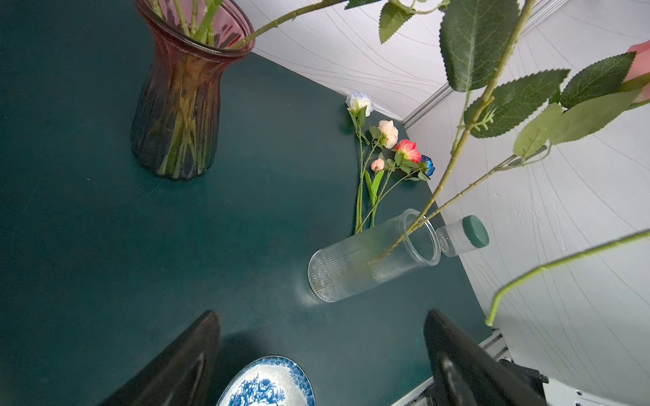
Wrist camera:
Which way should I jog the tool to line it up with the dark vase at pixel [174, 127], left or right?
left
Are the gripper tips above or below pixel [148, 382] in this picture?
above
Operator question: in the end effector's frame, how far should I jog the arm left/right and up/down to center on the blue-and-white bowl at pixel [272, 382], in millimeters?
left by 60mm, down by 224mm
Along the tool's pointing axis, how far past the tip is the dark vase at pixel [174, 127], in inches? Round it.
about 8in
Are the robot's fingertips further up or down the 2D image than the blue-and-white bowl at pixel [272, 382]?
up
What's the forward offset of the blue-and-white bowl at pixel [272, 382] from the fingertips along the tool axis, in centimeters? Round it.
about 9cm
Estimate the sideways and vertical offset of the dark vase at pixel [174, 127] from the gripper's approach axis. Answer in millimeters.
left by 173mm, up by 35mm
